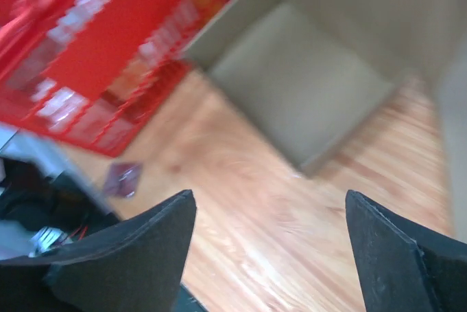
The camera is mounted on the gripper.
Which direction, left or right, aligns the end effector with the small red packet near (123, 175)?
left
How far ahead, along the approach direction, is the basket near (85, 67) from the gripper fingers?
about 27.4cm
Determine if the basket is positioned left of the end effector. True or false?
true
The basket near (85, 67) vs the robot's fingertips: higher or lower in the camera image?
higher
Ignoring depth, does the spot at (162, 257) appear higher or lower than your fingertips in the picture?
lower
